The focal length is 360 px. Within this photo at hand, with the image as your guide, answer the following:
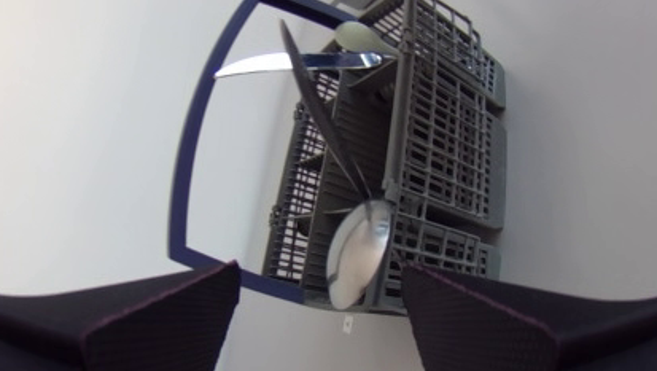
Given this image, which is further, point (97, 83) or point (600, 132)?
point (97, 83)

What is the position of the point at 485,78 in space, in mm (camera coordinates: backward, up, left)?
(-249, 81, -121)

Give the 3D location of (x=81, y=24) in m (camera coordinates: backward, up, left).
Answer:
(-0.587, 0.344, 0.529)

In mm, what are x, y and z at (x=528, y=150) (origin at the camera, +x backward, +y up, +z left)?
(-238, 25, -149)

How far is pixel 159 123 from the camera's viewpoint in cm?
66.4

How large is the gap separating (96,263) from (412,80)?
2.072 ft

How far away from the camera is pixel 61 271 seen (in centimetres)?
51.7

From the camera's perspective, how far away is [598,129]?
0.190m

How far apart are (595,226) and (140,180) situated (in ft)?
2.277

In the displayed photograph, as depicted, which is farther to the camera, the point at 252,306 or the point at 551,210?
the point at 252,306

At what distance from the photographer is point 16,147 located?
0.496 meters

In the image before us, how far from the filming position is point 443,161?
21.1 cm

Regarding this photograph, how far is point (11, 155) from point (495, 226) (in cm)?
76.8

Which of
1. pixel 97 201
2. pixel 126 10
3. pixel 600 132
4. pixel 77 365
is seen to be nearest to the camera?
pixel 77 365

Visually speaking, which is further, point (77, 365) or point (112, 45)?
point (112, 45)

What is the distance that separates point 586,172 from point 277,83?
724 millimetres

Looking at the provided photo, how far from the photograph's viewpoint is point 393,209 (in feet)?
0.613

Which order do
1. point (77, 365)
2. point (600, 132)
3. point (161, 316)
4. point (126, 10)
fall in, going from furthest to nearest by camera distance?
point (126, 10), point (600, 132), point (161, 316), point (77, 365)

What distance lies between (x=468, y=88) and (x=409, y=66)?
0.058m

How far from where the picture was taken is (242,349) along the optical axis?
22.86 inches

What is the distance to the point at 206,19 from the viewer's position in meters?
0.743

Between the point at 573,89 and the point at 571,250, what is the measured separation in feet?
0.379

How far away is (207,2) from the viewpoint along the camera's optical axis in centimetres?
74.9
